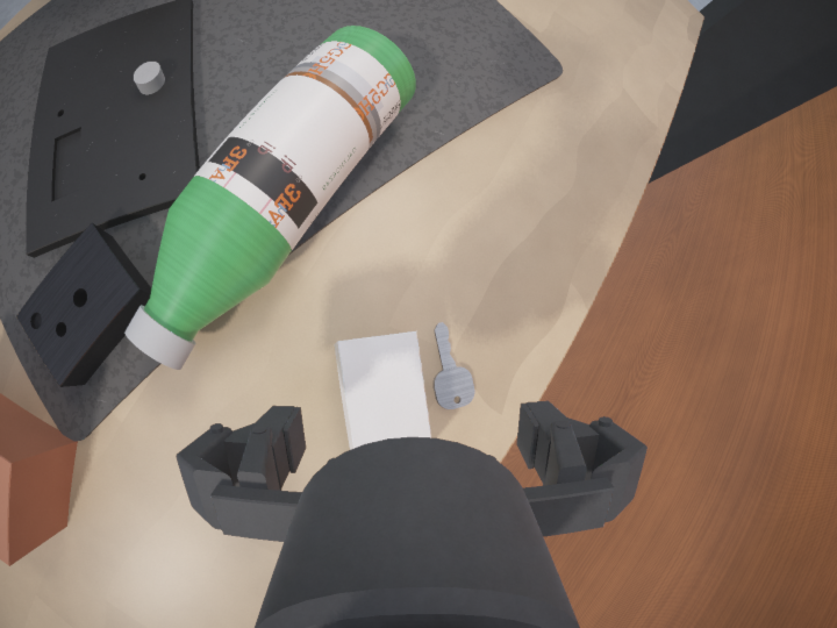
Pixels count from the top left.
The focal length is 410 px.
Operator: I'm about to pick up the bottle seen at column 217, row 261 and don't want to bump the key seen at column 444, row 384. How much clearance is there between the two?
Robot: ~0.08m.
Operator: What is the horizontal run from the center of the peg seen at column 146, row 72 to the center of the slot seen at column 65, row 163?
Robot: ~0.07m.
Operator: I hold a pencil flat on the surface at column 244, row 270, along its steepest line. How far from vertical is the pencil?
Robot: ~35 degrees.
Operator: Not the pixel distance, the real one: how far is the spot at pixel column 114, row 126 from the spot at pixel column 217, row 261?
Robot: ~0.13m.
